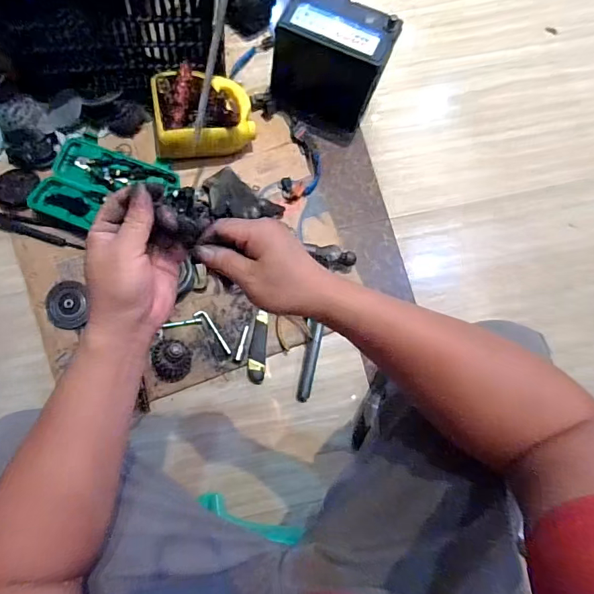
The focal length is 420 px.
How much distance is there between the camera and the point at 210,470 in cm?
82.4

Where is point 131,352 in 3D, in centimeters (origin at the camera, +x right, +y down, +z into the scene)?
(-13.7, 4.5, 32.2)

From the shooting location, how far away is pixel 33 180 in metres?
0.898

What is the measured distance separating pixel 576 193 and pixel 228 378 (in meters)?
0.920

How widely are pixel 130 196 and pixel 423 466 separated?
0.390 meters

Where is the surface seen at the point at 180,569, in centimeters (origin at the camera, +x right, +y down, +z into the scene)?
(-12.8, 29.5, 41.8)

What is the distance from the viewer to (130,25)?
87.5 centimetres

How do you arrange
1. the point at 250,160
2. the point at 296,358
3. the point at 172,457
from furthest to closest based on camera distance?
the point at 250,160 → the point at 296,358 → the point at 172,457

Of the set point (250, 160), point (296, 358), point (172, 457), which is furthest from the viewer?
point (250, 160)

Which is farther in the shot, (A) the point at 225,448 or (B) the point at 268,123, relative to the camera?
(B) the point at 268,123

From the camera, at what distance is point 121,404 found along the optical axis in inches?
12.66

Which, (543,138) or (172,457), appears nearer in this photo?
(172,457)

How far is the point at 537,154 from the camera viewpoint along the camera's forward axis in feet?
3.675

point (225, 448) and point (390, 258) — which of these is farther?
point (390, 258)

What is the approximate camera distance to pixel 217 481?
2.695 ft

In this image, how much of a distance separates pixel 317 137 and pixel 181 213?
405mm

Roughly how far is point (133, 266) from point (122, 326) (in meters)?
0.048

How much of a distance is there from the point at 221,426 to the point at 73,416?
57.4cm

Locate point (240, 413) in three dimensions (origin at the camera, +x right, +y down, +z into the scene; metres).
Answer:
(-0.125, 0.247, 0.857)

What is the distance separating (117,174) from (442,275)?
0.792m

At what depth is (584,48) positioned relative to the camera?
1.247 m

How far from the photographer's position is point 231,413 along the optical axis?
0.850m

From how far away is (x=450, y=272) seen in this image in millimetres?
1039
